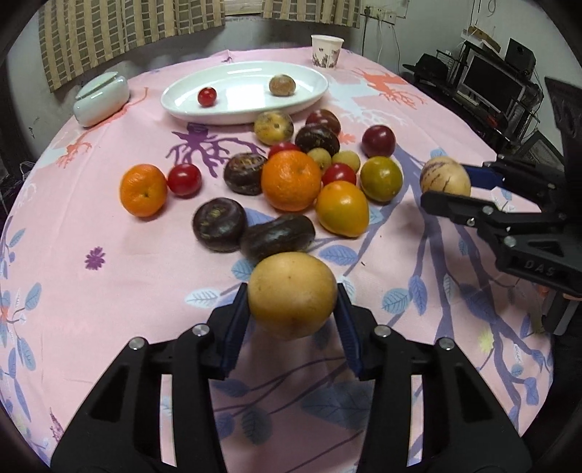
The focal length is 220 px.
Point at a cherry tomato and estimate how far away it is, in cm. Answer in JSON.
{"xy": [206, 96], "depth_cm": 25.6}
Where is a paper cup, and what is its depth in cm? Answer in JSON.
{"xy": [326, 50], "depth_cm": 35.8}
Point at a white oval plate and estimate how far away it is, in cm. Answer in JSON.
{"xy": [247, 113], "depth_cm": 21.2}
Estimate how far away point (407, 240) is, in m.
0.171
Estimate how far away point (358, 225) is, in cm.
15.3
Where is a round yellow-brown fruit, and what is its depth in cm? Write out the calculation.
Location: (293, 293)
Endpoints: (248, 300), (337, 290)
Size in pixels = sqrt((337 - 248)**2 + (300 - 290)**2) = 90 px
True size ~ 4.3 cm
Depth = focal length * true size / size in pixels = 220 * 4.3 / 90 = 10.5 cm
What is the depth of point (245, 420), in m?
0.092
